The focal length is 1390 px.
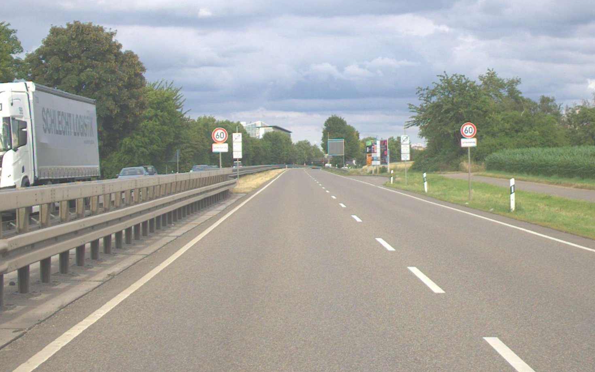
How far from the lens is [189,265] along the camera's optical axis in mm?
19677

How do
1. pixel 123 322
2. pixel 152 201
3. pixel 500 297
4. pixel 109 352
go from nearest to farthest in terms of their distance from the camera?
1. pixel 109 352
2. pixel 123 322
3. pixel 500 297
4. pixel 152 201

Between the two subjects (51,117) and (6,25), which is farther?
(6,25)

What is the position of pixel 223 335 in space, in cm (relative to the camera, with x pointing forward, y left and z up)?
(1176, 63, -126)

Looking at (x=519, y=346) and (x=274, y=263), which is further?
(x=274, y=263)

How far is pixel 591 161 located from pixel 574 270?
55514 mm

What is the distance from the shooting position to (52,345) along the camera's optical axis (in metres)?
11.1

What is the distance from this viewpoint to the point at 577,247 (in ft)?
79.7

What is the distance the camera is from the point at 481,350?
11.0 m

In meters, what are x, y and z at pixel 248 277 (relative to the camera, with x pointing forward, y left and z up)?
(17.64, 0.63, -1.15)

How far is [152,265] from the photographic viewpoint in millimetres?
19730

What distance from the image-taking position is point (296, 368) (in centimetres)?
1008

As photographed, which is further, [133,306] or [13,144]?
[13,144]

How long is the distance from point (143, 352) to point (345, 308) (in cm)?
366

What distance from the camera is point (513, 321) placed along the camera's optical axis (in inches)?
513

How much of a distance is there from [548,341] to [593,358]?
104cm

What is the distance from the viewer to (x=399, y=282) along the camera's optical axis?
17092mm

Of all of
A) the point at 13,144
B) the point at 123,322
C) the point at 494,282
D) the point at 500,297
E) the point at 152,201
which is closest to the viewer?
the point at 123,322

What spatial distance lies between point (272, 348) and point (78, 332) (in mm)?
1900

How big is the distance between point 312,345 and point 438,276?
22.5ft

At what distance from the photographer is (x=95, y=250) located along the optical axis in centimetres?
1943

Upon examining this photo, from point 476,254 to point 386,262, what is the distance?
230 cm

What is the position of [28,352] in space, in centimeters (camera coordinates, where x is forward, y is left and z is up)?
(1082, 209, -128)
